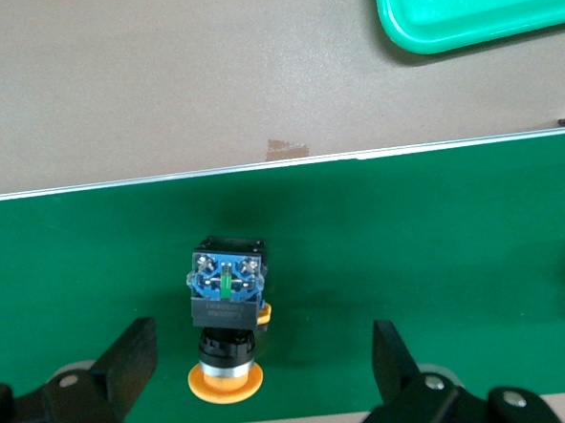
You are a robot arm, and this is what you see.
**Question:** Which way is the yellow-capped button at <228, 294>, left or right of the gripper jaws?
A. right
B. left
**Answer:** B. left

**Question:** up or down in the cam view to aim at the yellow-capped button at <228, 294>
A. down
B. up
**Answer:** B. up

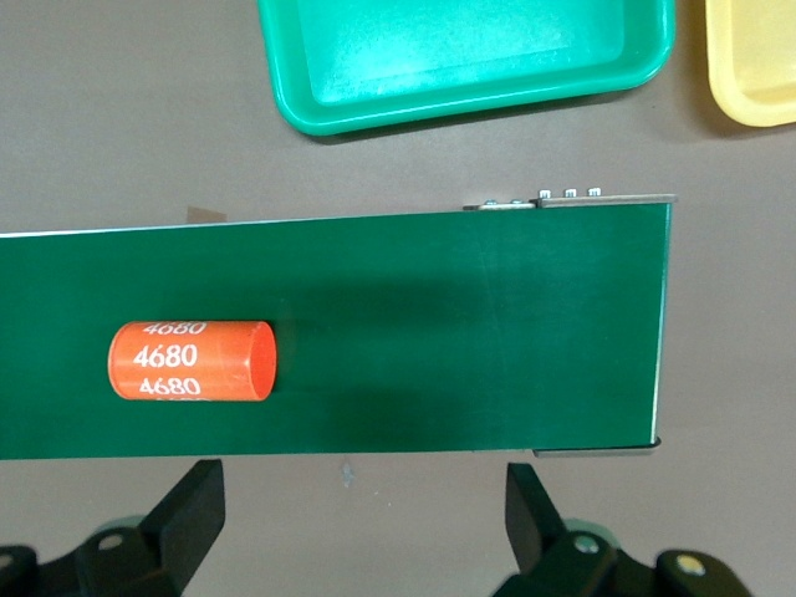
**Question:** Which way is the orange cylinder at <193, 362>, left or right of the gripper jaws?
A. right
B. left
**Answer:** B. left

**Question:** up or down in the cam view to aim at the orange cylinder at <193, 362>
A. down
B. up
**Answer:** B. up

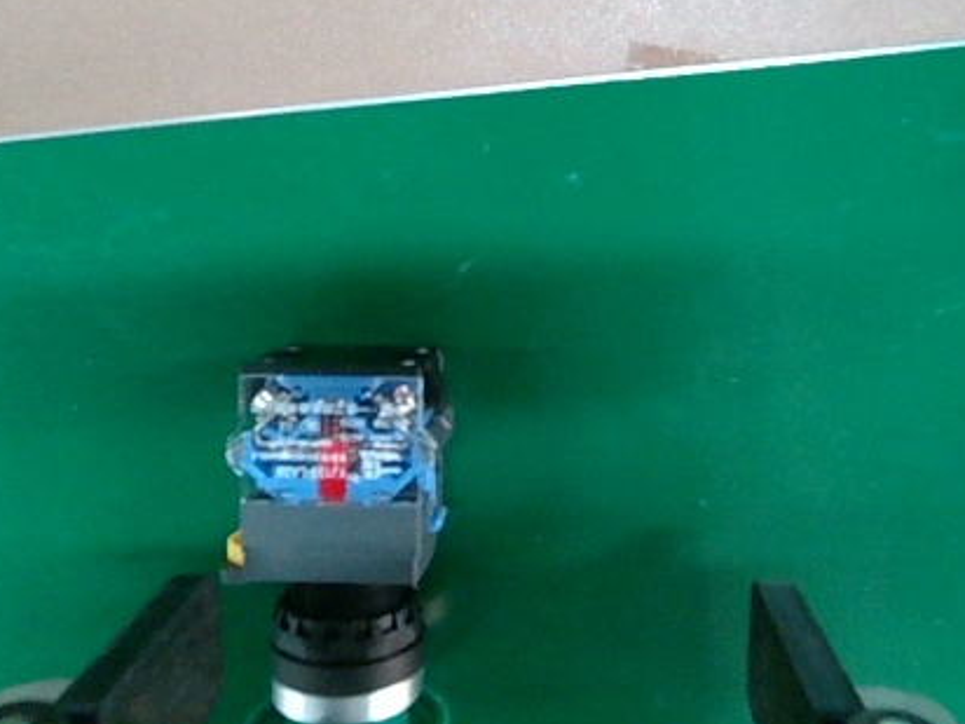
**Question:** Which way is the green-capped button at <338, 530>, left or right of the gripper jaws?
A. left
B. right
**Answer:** A. left

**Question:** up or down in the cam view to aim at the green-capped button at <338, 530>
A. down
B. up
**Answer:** B. up

